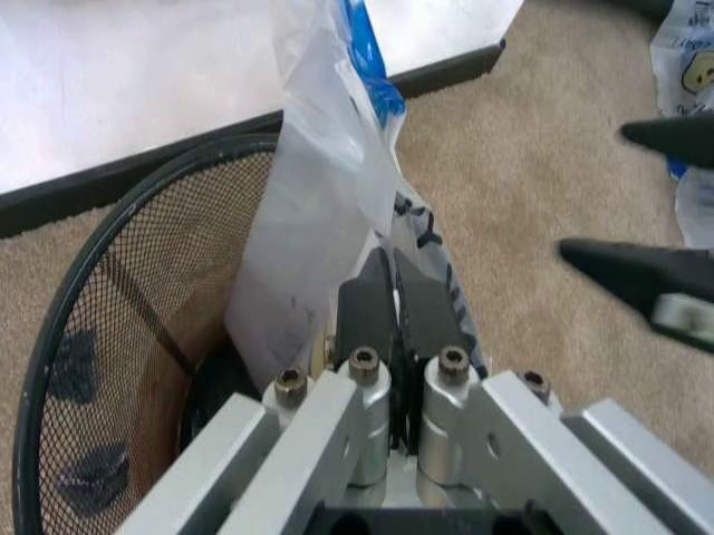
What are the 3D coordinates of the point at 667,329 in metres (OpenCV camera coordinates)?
(0.106, 0.015, 0.122)

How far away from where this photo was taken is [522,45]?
75.7cm

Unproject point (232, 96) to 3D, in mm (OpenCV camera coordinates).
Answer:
(-143, -154, 423)

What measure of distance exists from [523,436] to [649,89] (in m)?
1.06

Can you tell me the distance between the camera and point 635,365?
0.59m

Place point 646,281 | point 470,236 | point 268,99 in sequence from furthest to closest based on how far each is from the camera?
point 470,236 → point 268,99 → point 646,281

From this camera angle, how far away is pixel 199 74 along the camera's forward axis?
0.38 m

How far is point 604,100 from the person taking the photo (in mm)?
775

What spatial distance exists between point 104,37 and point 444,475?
365 mm

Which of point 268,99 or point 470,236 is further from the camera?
point 470,236

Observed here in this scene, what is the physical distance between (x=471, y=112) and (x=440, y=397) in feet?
2.15

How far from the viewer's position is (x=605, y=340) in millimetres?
588

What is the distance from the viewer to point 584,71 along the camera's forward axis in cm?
78.8

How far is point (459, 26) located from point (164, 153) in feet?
1.46

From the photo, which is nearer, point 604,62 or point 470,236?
point 470,236

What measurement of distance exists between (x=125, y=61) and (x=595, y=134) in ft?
2.67

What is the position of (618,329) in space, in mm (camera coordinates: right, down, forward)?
(441, 73, 602)

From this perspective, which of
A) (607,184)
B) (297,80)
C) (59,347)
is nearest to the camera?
(59,347)

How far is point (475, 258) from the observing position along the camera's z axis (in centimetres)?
57.0

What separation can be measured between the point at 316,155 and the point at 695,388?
744mm

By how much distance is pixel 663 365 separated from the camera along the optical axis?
605 millimetres

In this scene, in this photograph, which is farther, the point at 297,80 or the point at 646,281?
the point at 297,80

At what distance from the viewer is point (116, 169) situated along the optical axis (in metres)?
0.41
